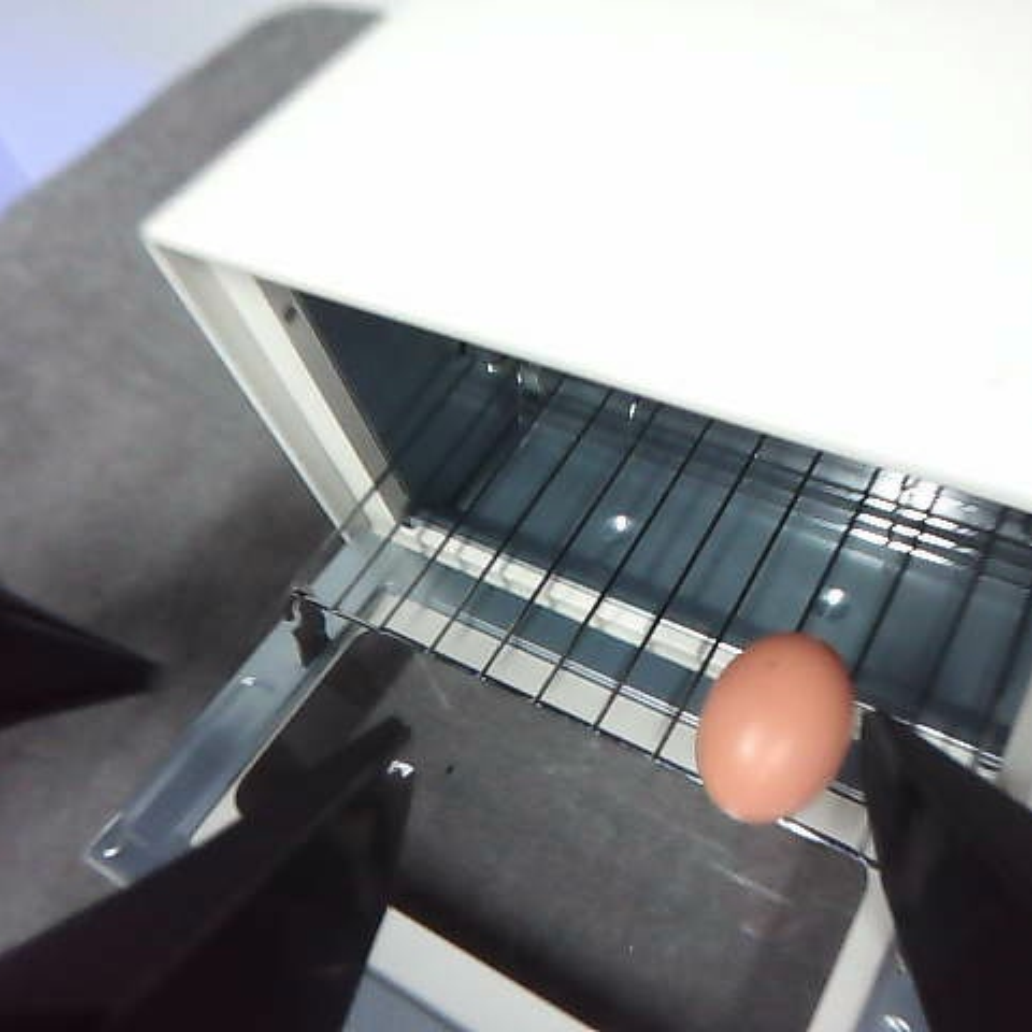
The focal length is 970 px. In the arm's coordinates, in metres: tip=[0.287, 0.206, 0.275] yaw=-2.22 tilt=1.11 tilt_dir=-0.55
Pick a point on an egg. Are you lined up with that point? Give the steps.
Egg: pixel (772, 742)
Where the gripper would land if lowered vertically: (699, 894)
Error right in the picture ~ 0.012 m
Error up in the picture ~ 0.064 m
Picture right, in the arm's axes = (cos(yaw), sin(yaw)) = (cos(-2.22), sin(-2.22)) = (-0.605, -0.797)
Picture up, in the arm's axes = (-sin(yaw), cos(yaw)) = (0.797, -0.605)
Move = error right * picture right + error up * picture up = 0.012 * (-0.605, -0.797) + 0.064 * (0.797, -0.605) = (0.044, -0.048) m
New position = tip + move = (0.287, 0.206) + (0.044, -0.048) = (0.331, 0.158) m
Length of the move = sqrt(0.044**2 + (-0.048)**2) = 0.065 m
Lined up (within 0.02 m)? 0.065 >= 0.02, so no
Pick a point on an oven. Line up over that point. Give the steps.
Oven: pixel (667, 334)
Where the gripper would land if lowered vertically: (699, 894)
Error right in the picture ~ -0.001 m
Error up in the picture ~ 0.135 m
Picture right, in the arm's axes = (cos(yaw), sin(yaw)) = (cos(-2.22), sin(-2.22)) = (-0.605, -0.797)
Picture up, in the arm's axes = (-sin(yaw), cos(yaw)) = (0.797, -0.605)
Move = error right * picture right + error up * picture up = -0.001 * (-0.605, -0.797) + 0.135 * (0.797, -0.605) = (0.108, -0.081) m
New position = tip + move = (0.287, 0.206) + (0.108, -0.081) = (0.395, 0.125) m
Length of the move = sqrt(0.108**2 + (-0.081)**2) = 0.135 m
Lined up before the move (within 0.02 m)? 0.135 >= 0.02, so no
